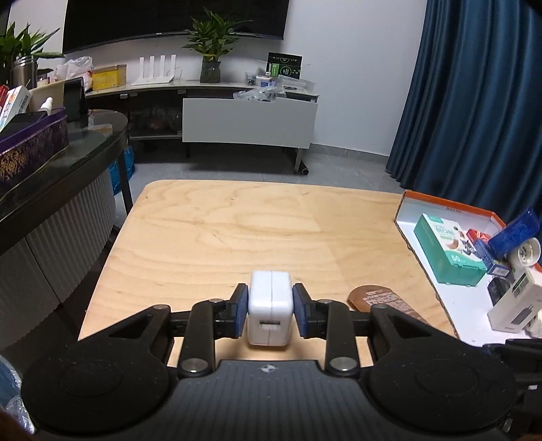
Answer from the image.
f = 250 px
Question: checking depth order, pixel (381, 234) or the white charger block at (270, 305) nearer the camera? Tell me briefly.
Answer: The white charger block at (270, 305), it seems.

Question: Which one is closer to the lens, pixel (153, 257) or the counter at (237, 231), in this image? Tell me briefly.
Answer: Closer: pixel (153, 257)

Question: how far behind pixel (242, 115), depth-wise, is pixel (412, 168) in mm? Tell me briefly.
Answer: Roughly 365 mm.

